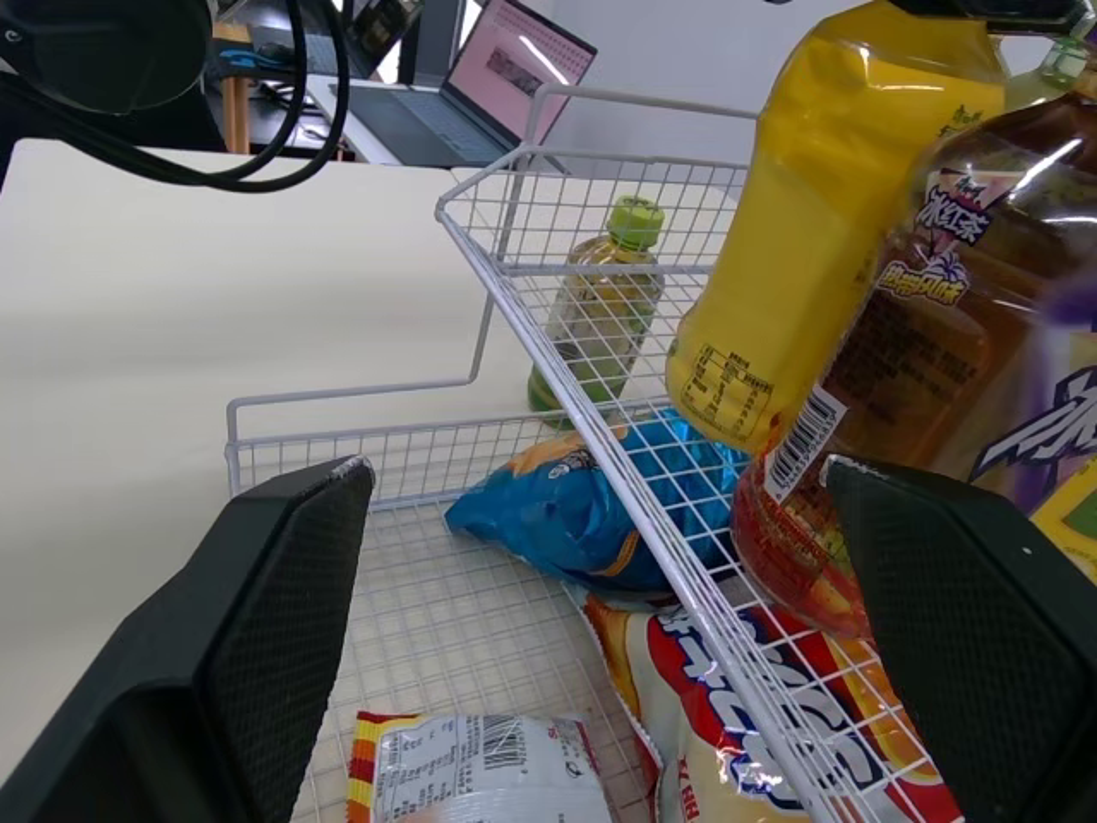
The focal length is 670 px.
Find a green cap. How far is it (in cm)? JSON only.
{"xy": [635, 223], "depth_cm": 36.5}
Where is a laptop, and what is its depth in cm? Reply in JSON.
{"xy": [463, 124], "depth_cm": 117.9}
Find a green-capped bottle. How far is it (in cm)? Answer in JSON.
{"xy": [600, 318], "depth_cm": 37.5}
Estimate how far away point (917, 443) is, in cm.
14.2
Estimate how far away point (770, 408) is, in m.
0.20
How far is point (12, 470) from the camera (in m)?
0.32
